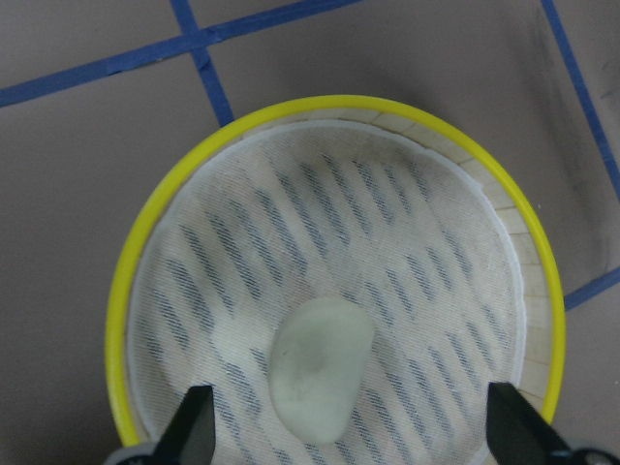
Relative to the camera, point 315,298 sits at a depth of 0.240m.
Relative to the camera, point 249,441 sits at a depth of 0.229m.
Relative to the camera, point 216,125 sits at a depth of 0.254m.
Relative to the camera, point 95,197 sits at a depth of 0.237m.
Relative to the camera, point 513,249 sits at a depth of 0.259m.
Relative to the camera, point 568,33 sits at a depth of 0.316m.
